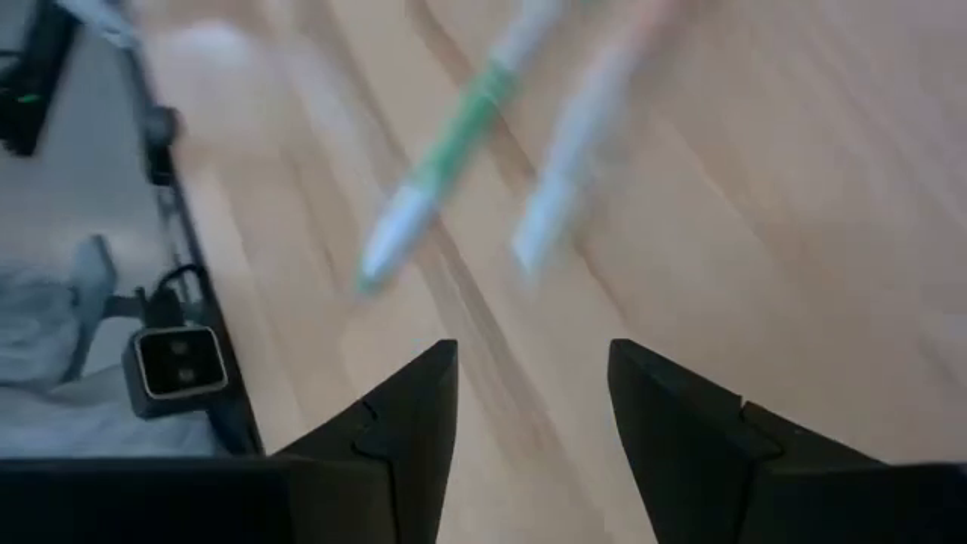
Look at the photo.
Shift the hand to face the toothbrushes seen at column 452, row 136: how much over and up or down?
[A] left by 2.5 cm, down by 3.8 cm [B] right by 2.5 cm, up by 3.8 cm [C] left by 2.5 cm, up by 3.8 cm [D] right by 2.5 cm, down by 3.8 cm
C
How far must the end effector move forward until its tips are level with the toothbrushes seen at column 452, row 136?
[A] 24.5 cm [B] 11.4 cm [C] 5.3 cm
B
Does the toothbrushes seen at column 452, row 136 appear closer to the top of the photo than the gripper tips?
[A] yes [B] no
A
